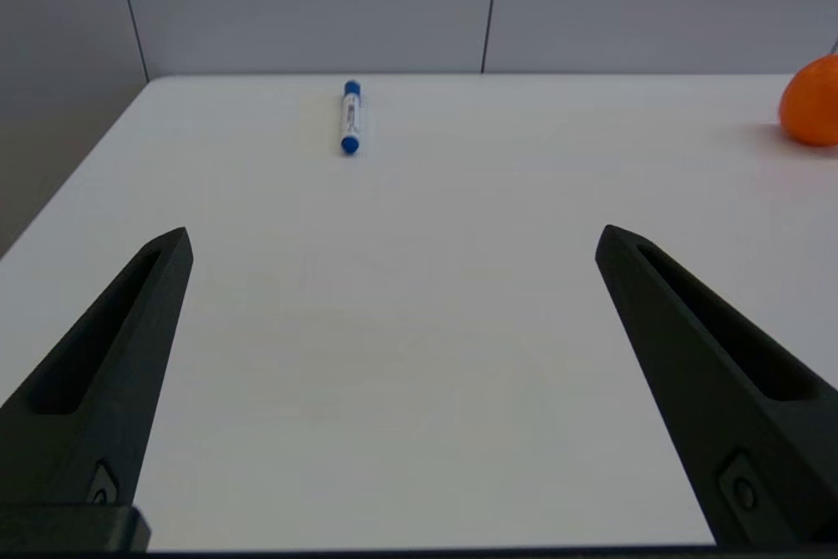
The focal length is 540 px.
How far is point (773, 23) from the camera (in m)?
0.612
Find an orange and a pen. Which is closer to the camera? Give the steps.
Orange: at (832, 99), depth: about 44.9 cm
Pen: at (349, 115), depth: about 50.9 cm
Comparison: 44.9 < 50.9
Closer: orange
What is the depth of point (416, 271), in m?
0.349
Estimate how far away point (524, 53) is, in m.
0.634
